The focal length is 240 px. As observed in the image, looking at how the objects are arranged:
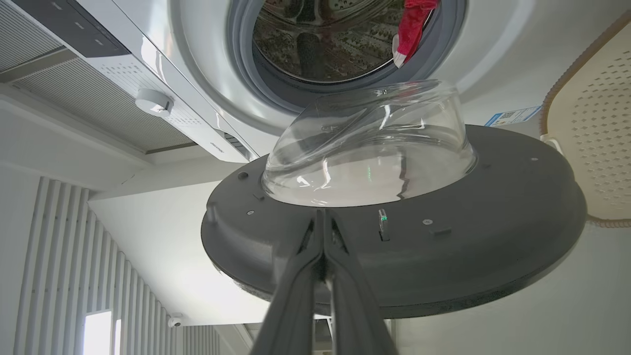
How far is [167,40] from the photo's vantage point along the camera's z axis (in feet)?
0.94

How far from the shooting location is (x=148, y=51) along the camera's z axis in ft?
0.98

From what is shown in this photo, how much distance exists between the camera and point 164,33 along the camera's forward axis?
0.914 ft

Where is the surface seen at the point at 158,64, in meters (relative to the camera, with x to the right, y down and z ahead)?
(-0.208, -0.176, 0.319)

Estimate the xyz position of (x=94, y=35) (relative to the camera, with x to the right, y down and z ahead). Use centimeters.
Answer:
(-25.8, -18.9, 27.1)

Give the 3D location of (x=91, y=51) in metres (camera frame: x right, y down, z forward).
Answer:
(-0.278, -0.181, 0.289)

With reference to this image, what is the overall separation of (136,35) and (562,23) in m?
0.55

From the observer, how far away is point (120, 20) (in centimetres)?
25.9

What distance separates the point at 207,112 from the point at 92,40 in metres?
0.17

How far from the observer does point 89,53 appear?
29.2cm

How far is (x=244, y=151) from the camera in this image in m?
0.55

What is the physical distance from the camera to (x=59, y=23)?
252mm

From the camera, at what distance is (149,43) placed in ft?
0.94

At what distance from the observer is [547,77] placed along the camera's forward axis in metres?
0.39
